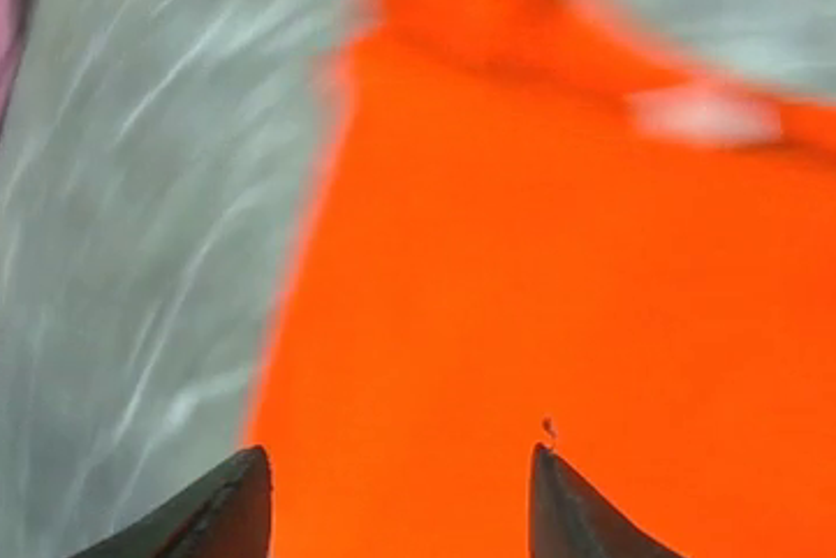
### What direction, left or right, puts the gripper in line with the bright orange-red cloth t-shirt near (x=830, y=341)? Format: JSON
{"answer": "right"}

